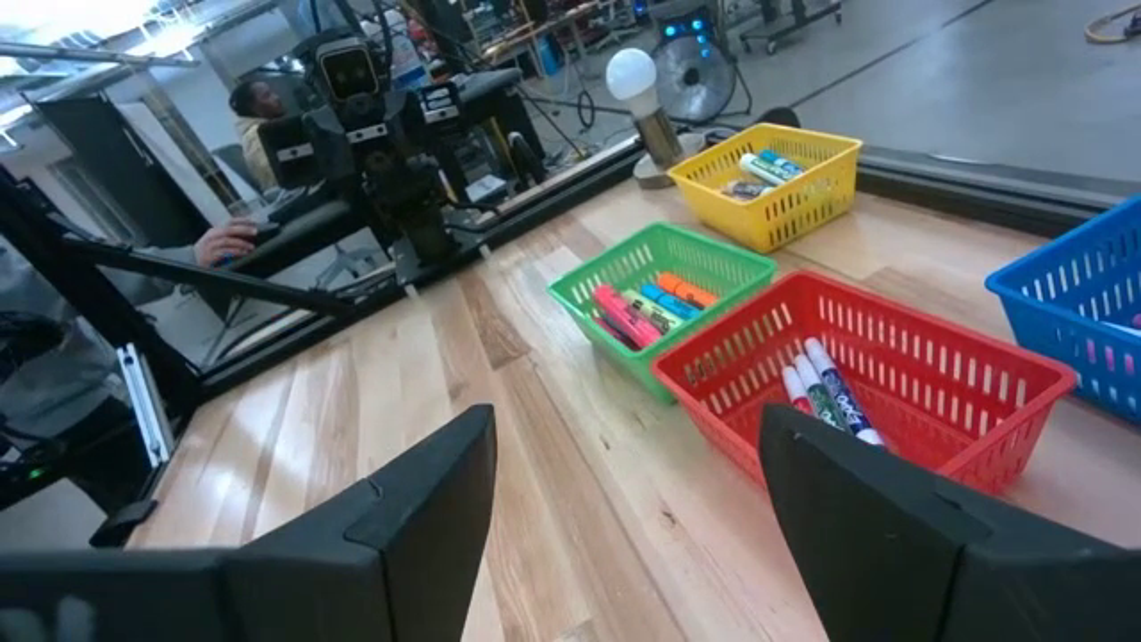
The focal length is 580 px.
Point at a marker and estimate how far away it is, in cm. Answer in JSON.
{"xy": [853, 416], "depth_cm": 29.2}
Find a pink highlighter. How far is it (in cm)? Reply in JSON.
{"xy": [639, 330], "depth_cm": 40.9}
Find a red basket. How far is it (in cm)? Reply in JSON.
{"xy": [956, 393], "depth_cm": 26.8}
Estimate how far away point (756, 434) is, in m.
0.326
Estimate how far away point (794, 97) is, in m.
3.254
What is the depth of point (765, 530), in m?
0.277
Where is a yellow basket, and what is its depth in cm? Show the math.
Location: (762, 222)
Edge pixels: (701, 218), (856, 141)
Span in pixels = sqrt((856 - 701)^2 + (218 - 141)^2) = 173 px
Real span ≈ 14.5 cm
Depth = focal length * real span / span in pixels = 580 * 14.5 / 173 = 48.6 cm
